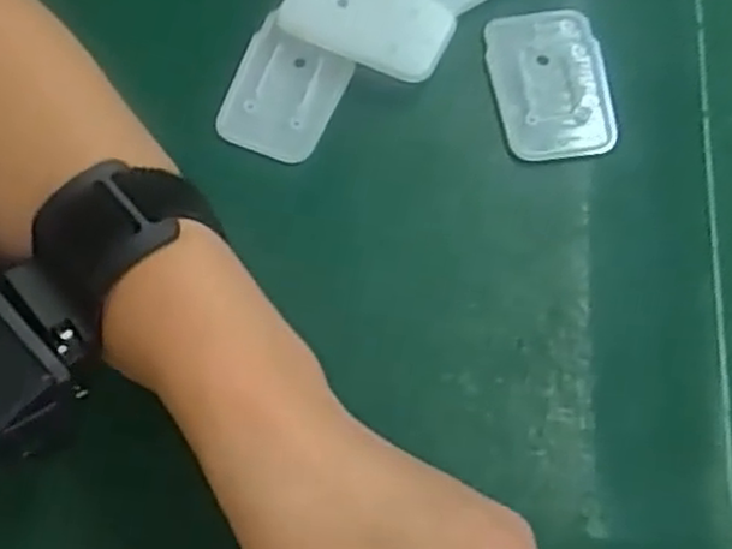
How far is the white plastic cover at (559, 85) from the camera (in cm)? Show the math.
Edges: (535, 12), (565, 159)
Actual span ~ 6.2 cm
Span in the image = sqrt((565 - 535)**2 + (159 - 12)**2) = 150 px
Focal length ~ 870 px
Distance from the camera = focal length * actual span / span in the image = 870 * 6.2 / 150 = 36.0 cm
